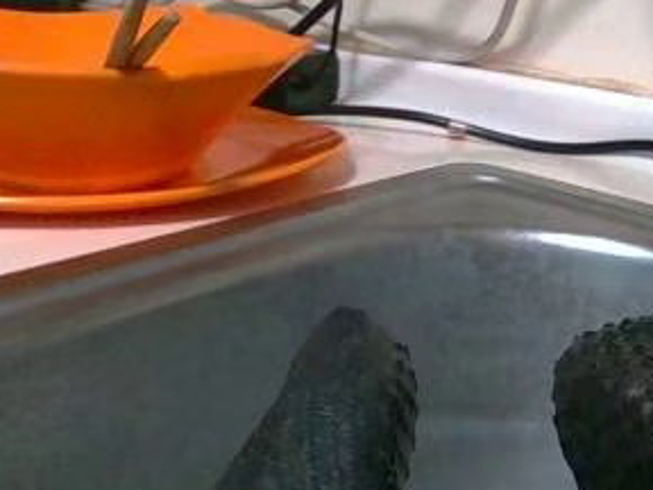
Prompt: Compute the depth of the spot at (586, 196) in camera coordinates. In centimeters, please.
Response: It's roughly 39.5 cm from the lens.

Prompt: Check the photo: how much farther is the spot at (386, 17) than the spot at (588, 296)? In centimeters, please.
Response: The spot at (386, 17) is 20.5 cm farther back.

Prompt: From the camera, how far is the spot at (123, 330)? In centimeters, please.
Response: Roughly 28.7 cm.

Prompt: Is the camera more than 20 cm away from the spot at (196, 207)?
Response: yes

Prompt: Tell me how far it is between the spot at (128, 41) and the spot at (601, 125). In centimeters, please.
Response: Close to 25.4 cm.

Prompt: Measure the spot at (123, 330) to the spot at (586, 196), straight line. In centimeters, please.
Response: The distance is about 21.2 cm.

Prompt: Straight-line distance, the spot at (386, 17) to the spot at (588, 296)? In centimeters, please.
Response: Roughly 26.9 cm.

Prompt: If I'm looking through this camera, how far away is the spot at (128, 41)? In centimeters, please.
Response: 31.5 cm.

